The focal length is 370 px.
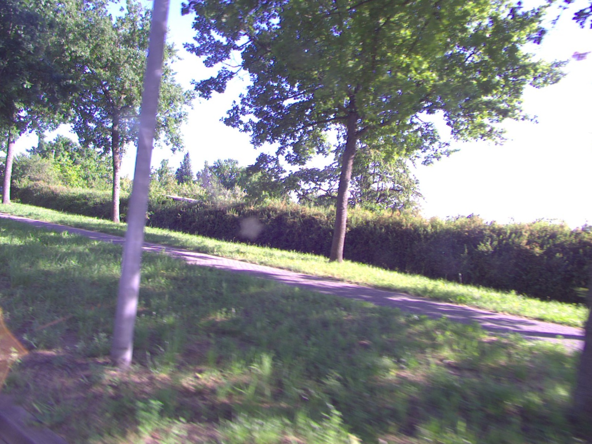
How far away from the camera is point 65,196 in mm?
31311

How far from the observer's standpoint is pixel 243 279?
7.02 m

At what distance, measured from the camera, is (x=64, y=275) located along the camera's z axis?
6.11 metres

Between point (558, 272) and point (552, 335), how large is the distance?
658cm

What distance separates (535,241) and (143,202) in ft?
43.1

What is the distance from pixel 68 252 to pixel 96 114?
13.8 meters

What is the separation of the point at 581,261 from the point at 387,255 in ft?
20.4

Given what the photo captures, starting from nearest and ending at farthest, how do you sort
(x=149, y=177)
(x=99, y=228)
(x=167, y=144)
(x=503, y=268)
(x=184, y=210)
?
(x=149, y=177), (x=503, y=268), (x=99, y=228), (x=167, y=144), (x=184, y=210)

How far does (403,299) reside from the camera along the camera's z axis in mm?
7829

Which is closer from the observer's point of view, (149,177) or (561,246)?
(149,177)

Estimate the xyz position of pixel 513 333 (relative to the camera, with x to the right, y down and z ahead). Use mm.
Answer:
(3481, 1728, 5834)

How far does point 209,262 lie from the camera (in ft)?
32.2

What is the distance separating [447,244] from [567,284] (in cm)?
379

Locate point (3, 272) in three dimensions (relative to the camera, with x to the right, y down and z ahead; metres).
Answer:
(-4.71, 0.78, 5.83)

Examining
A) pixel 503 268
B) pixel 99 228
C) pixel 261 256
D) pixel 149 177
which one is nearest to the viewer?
pixel 149 177

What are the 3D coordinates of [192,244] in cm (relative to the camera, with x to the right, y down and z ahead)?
(-366, 78, 1284)

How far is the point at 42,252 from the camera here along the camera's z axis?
25.7 feet

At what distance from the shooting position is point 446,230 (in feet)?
46.3

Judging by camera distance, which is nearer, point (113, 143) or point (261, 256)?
point (261, 256)

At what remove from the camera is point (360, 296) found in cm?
756

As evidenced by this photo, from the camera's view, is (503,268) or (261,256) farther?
(503,268)

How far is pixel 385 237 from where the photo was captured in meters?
15.2

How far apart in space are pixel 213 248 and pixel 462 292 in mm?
7788
